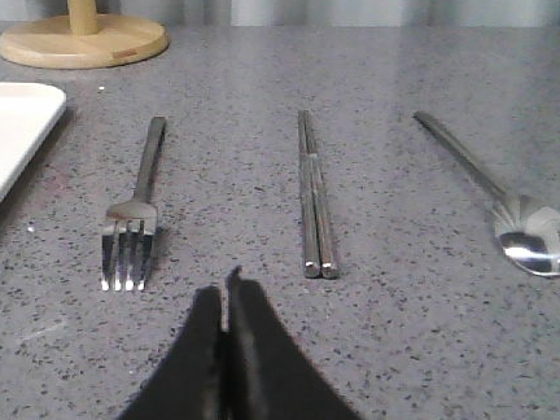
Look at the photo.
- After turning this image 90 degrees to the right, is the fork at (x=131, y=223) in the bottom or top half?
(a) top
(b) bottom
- a
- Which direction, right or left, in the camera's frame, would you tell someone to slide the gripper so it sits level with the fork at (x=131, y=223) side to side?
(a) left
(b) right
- a
